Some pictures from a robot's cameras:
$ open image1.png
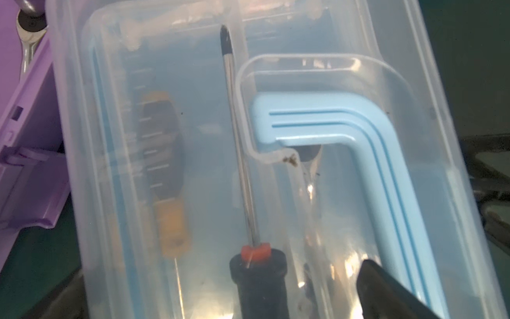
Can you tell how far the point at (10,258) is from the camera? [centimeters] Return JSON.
{"result_cm": 17.6}

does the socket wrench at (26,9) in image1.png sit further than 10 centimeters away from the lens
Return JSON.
{"result": true}

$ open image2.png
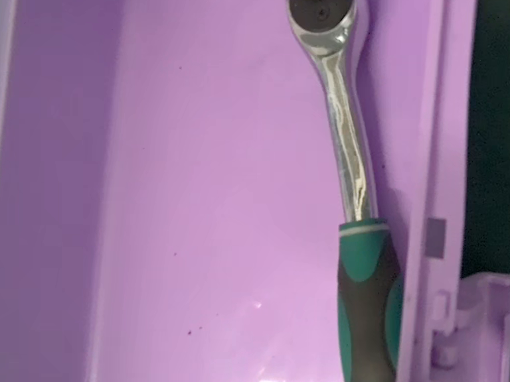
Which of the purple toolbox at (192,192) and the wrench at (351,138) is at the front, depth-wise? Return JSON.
{"result": "wrench"}

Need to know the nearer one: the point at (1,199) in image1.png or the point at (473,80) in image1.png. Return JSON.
{"result": "point at (1,199) in image1.png"}

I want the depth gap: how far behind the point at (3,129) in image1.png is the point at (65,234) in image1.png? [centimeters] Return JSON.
{"result_cm": 6.6}

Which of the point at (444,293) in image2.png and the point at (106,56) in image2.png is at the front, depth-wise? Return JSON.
{"result": "point at (444,293) in image2.png"}

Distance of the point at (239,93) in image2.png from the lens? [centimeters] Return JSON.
{"result_cm": 17.3}

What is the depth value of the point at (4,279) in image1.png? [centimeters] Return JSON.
{"result_cm": 17.5}

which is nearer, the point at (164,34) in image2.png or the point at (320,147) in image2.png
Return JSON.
{"result": "point at (320,147) in image2.png"}

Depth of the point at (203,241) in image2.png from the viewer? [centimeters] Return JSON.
{"result_cm": 18.1}

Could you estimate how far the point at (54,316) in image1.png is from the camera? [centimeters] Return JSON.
{"result_cm": 7.0}

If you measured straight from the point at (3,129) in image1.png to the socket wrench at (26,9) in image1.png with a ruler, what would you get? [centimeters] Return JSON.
{"result_cm": 9.9}

